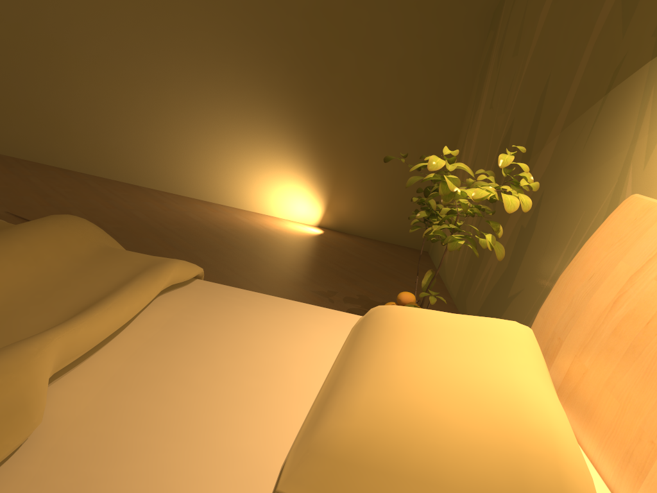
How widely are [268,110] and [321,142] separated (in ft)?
1.51

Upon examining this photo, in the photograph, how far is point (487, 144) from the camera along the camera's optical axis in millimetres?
3375

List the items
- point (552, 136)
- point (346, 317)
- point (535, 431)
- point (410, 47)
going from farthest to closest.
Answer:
point (410, 47) → point (552, 136) → point (346, 317) → point (535, 431)

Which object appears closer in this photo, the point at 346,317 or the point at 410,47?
the point at 346,317

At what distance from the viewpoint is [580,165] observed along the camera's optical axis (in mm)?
2006

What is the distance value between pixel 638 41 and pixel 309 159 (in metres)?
2.78

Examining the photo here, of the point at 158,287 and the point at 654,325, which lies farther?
the point at 158,287

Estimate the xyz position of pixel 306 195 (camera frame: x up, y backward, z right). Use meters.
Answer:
(0.39, -4.40, -0.17)

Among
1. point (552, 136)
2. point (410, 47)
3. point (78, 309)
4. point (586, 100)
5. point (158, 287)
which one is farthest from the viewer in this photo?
point (410, 47)

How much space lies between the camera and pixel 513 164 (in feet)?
9.12

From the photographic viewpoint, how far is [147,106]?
4.29m

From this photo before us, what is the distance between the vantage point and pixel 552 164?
228cm

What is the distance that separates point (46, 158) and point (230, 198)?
145 cm

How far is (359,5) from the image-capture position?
4.06 meters

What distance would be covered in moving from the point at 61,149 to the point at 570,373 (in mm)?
4172

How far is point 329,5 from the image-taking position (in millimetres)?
4068

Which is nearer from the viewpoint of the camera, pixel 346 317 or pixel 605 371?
pixel 605 371

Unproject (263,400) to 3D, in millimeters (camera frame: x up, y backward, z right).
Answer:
(-291, -1076, -123)

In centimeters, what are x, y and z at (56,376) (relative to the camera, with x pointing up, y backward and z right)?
(-23, -100, -48)

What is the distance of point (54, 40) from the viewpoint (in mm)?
4202

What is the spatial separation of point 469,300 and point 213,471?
92.0 inches

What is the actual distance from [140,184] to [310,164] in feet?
4.41

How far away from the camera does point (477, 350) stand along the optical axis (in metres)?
1.09
